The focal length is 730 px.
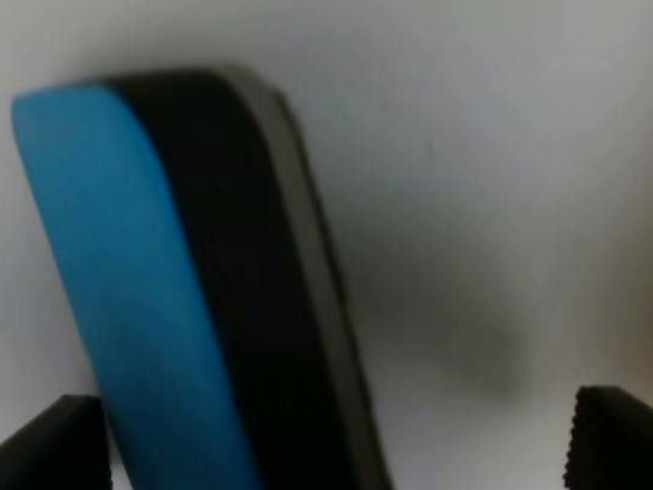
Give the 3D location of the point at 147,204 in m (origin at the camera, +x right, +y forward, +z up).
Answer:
(-0.024, 0.096, 0.005)

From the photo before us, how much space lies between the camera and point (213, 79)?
106 mm

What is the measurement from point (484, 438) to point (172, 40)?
0.093m

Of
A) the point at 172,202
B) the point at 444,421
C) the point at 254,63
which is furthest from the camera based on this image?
the point at 444,421

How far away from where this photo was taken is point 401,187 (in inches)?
4.92

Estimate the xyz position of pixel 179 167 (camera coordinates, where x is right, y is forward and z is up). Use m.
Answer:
(-0.019, 0.096, 0.010)

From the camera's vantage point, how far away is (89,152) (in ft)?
0.317

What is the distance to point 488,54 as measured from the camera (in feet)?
0.396

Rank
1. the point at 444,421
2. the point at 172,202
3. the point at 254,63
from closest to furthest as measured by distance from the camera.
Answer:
the point at 172,202 → the point at 254,63 → the point at 444,421

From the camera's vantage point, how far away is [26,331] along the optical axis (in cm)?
12.3

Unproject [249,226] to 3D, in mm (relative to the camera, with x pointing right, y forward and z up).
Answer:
(-11, 102, 3)

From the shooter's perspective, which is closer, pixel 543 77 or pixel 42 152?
pixel 42 152

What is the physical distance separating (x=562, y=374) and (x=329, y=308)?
4.9cm

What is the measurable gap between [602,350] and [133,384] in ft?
0.284

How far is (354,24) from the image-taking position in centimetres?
11.6

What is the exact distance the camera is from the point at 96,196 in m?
0.099

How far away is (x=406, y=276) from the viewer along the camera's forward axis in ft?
0.426

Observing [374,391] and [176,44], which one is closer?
[176,44]

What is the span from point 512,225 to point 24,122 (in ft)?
0.267

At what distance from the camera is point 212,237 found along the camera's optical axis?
99 mm

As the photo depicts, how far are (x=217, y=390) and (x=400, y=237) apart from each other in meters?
0.044
